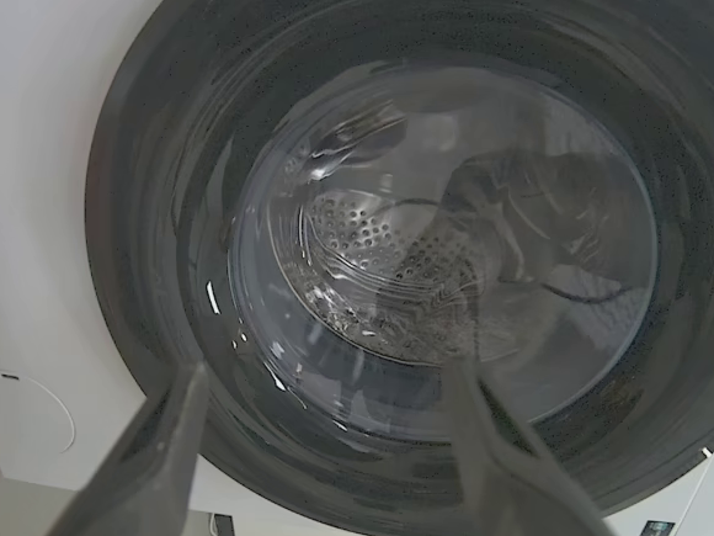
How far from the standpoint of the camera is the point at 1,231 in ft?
1.644

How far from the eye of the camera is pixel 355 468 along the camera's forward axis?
53.6 centimetres

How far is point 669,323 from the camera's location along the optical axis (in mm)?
447

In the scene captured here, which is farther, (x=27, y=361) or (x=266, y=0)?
(x=27, y=361)

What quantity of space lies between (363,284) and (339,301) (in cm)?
2.7

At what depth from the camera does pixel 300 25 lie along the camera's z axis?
380 millimetres

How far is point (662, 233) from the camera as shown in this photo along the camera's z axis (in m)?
0.425

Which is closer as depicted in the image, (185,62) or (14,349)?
(185,62)

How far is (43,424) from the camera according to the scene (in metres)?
0.602

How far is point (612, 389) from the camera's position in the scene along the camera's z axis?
1.568ft

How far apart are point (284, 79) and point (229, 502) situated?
43.2cm

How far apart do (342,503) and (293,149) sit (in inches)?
12.62

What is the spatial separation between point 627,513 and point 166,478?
60.3 centimetres

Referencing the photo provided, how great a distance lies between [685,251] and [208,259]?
342mm

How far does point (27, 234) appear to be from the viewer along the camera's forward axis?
498 millimetres

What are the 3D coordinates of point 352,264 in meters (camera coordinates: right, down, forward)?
(-0.004, -0.003, 0.517)

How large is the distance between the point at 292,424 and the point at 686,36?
15.69 inches

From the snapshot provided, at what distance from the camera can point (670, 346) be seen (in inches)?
17.79

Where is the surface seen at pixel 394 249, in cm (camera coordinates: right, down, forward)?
(3.1, -1.5, 50.8)

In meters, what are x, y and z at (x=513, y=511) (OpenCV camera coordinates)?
(0.020, 0.031, 0.076)
